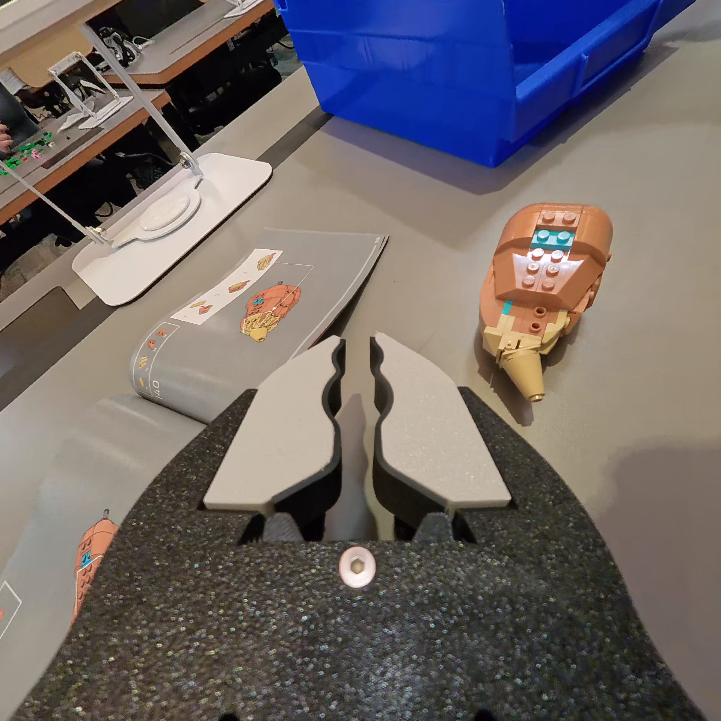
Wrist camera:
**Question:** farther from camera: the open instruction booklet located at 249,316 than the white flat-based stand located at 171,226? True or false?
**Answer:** false

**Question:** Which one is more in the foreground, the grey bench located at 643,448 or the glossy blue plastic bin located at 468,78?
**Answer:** the grey bench

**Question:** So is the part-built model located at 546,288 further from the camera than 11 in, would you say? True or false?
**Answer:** false

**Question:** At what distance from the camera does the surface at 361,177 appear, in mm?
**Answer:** 288 mm

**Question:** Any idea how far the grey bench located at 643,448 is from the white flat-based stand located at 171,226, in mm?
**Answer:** 416 mm

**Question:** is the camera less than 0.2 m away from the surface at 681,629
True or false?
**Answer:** true

